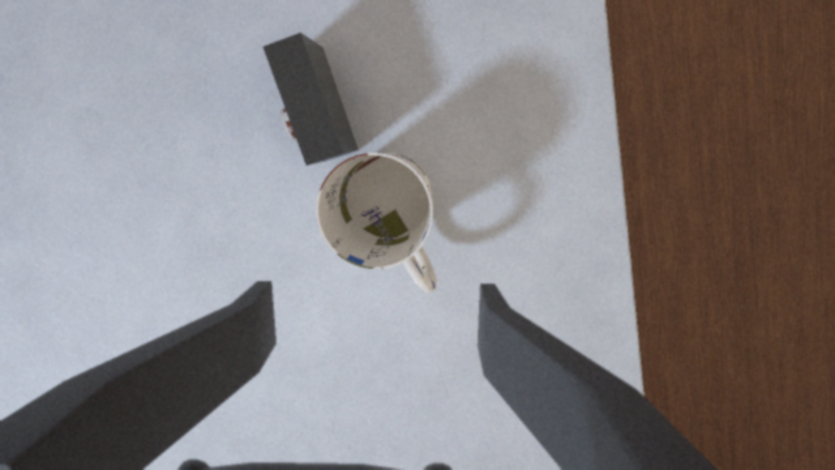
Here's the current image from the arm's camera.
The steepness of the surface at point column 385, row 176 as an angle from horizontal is 0°.
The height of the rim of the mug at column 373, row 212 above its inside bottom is 83 millimeters.
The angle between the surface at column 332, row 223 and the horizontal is 88°.
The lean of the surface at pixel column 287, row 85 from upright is 90°.
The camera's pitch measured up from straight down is 12°.
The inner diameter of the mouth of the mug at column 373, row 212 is 78 millimeters.
